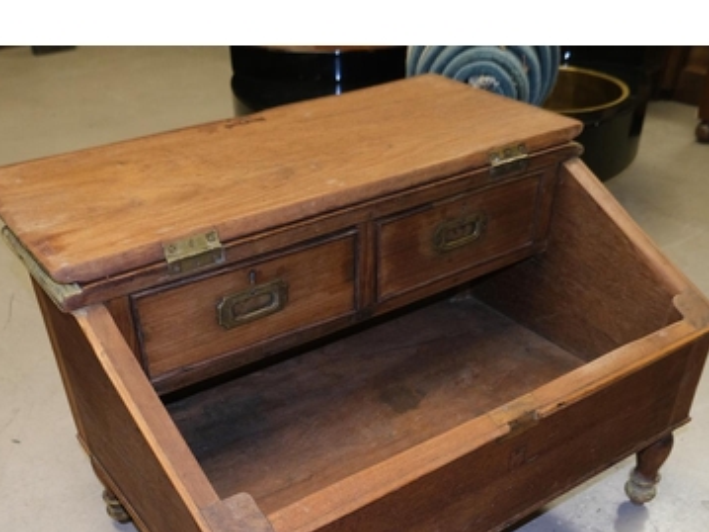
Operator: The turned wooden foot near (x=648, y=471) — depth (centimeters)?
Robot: 150.7
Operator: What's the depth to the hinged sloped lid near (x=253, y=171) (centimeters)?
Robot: 128.2
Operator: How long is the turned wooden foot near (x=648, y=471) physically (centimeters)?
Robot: 9.7
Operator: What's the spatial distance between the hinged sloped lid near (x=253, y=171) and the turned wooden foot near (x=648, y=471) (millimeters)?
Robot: 621
